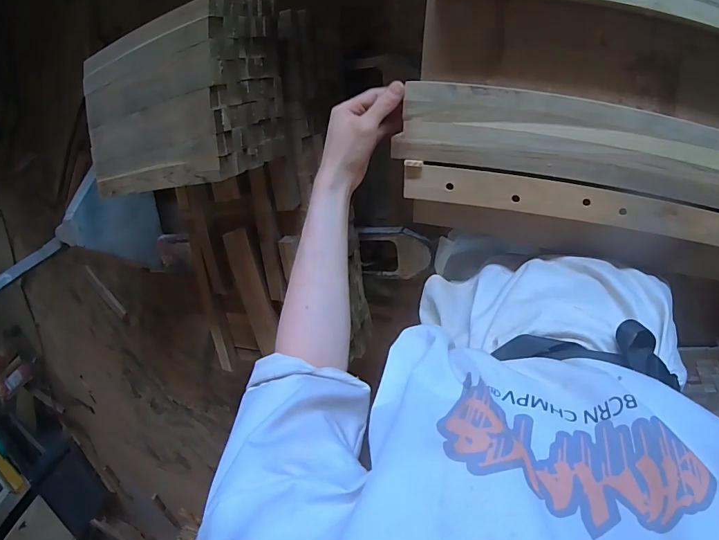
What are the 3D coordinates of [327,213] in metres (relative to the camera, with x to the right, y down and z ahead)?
(-0.034, -0.058, 0.445)

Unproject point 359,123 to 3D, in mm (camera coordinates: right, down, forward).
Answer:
(-5, -152, 434)

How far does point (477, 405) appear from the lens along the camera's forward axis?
24.2cm

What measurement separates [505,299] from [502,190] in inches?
4.86

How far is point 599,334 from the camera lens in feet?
1.204

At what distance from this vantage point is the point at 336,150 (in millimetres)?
449

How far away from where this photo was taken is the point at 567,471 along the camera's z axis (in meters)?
0.212

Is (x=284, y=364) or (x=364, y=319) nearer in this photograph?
(x=284, y=364)

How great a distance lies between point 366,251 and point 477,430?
1247mm

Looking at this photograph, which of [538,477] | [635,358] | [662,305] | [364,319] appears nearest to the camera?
[538,477]

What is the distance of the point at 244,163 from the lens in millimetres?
837

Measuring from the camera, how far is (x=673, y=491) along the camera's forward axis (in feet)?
0.540

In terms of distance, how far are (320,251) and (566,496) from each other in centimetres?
32.1

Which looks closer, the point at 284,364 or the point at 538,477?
the point at 538,477

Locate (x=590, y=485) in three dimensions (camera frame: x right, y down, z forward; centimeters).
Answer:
(12.8, 12.7, 19.8)

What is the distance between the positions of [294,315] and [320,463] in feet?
0.562

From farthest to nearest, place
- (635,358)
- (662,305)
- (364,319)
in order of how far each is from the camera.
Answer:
1. (364,319)
2. (662,305)
3. (635,358)

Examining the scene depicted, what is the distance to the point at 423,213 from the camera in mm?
543

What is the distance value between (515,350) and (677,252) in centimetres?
26.2

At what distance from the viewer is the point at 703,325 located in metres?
1.176

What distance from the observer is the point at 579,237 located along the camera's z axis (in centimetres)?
46.4

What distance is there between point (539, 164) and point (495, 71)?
0.409 ft
